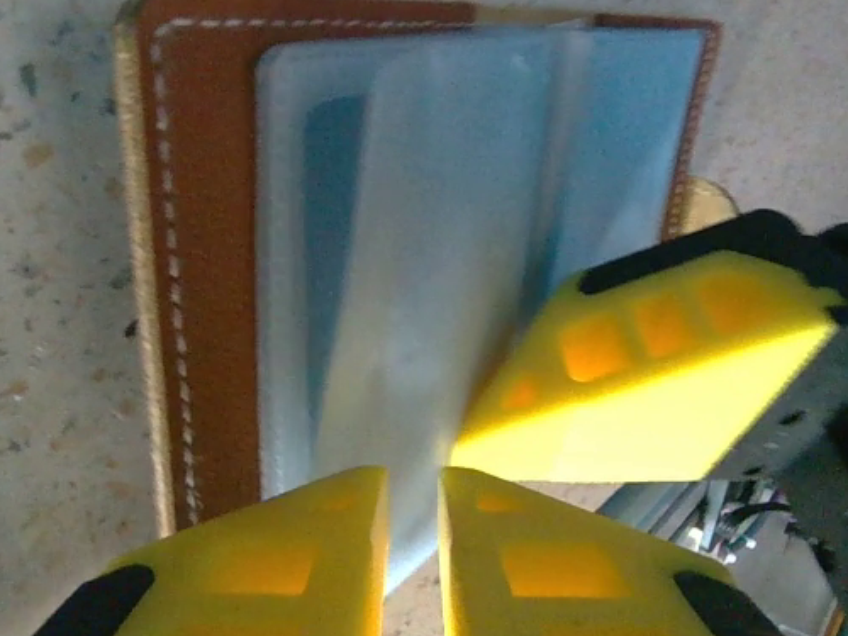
By my estimate, the brown cover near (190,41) is 3 inches from the camera.
For alignment with the brown cover, the direction of travel is left.
